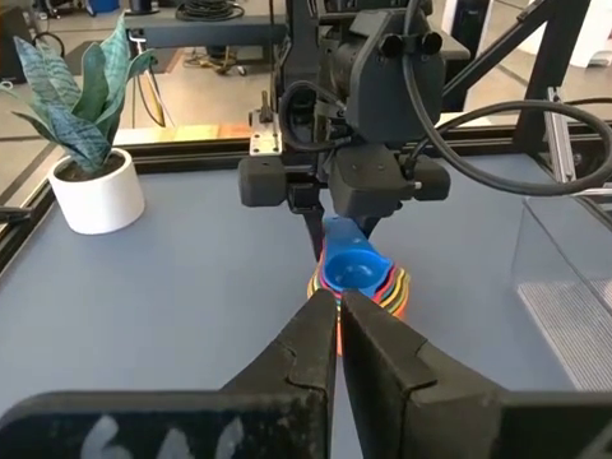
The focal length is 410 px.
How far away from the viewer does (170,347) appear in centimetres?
37.1

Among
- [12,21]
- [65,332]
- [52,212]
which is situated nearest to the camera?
[65,332]

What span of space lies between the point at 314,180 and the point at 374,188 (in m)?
0.08

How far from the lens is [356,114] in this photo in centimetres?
24.7

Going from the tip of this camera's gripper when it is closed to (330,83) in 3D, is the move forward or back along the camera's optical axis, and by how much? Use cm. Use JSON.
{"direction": "forward", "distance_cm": 19.8}

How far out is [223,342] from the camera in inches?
14.79

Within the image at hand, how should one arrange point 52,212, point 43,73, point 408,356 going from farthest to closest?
point 52,212, point 43,73, point 408,356

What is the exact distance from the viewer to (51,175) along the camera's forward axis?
0.49 metres

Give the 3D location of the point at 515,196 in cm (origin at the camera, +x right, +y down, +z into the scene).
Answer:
(28.4, -4.4, 56.1)

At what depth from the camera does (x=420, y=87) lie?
246 millimetres

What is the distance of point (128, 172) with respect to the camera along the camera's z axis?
0.51 metres

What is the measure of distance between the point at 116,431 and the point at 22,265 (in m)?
0.53

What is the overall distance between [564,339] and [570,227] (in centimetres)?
11.1

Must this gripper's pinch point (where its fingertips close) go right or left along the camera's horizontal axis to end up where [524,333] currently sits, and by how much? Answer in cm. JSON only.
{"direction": "right", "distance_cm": 19.2}

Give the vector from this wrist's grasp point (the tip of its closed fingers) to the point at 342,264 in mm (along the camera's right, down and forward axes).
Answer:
(22, 9, 240)

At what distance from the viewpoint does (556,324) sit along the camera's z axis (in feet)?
1.26

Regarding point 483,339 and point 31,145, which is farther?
point 31,145

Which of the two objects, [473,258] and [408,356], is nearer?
[408,356]

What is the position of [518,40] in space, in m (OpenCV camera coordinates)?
(0.288, -0.257, 0.561)

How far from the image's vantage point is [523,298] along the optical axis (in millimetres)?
410

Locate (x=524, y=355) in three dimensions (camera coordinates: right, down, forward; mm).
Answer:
(191, 110, 359)

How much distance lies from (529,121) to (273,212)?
0.42 metres

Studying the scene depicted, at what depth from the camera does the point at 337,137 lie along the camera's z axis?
0.32 meters

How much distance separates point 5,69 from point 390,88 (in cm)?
444.9

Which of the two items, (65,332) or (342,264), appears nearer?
(342,264)

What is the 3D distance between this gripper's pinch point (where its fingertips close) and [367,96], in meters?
0.17

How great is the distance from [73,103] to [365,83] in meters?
0.34
